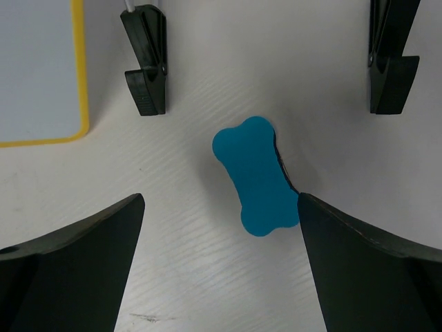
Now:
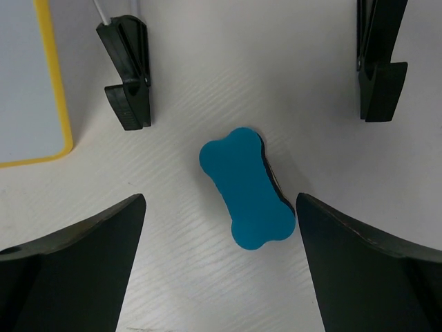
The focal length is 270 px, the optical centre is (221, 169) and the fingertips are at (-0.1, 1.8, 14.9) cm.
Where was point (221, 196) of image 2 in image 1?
[232, 183]
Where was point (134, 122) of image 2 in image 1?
[150, 108]
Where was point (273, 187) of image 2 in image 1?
[284, 175]
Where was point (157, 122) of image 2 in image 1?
[171, 110]
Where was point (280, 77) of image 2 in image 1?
[293, 72]
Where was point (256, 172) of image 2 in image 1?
[267, 160]
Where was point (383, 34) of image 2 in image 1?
[396, 31]
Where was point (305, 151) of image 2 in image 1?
[314, 144]
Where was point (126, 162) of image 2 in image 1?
[138, 148]
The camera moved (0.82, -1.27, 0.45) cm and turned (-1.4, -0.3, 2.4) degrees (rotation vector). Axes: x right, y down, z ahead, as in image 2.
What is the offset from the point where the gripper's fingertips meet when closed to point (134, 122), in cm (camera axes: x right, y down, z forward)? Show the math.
Same point in image 1: (150, 108)
Lens distortion: small
Without the rotation = (150, 108) rotated by (1.4, 0.3, -2.4) degrees = (148, 104)
Parallax in y = 104 - 122 = -18 px
Pixels from centre = 104 - 169 = -65 px
Depth = (focal length × move down - pixels from centre × move ahead) / parallax = (270 × (-1.27) - (-65) × 0.45) / (-18) = (-342.9 - (-29.25)) / (-18) = -313.65 / (-18) = 17.4 cm
Right of the camera = (x - centre x) × depth / focal length = (134 - 221) × 17.4 / 270 = -5.6 cm
Down from the camera = (y - centre y) × depth / focal length = (122 - 169) × 17.4 / 270 = -3.0 cm
From the fingertips = (right, down, depth) - fingertips = (-5.6, -3.0, 17.4) - (-0.1, 1.8, 14.9) = (-5.5, -4.8, 2.5) cm
Between the fingers? no
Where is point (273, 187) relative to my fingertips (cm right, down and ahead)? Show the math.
Same point in image 1: (284, 175)
Lens distortion: small
Without the rotation = (284, 175) rotated by (1.4, 0.3, -2.4) degrees = (286, 166)
Parallax in y = 166 - 187 = -21 px
Pixels from centre = 166 - 169 = -3 px
Depth = (focal length × move down - pixels from centre × move ahead) / parallax = (270 × (-1.27) - (-3) × 0.45) / (-21) = (-342.9 - (-1.35)) / (-21) = -341.55 / (-21) = 16.3 cm
Right of the camera = (x - centre x) × depth / focal length = (273 - 221) × 16.3 / 270 = 3.1 cm
Down from the camera = (y - centre y) × depth / focal length = (187 - 169) × 16.3 / 270 = 1.1 cm
From the fingertips = (right, down, depth) - fingertips = (3.1, 1.1, 16.3) - (-0.1, 1.8, 14.9) = (3.2, -0.7, 1.4) cm
Between the fingers? maybe
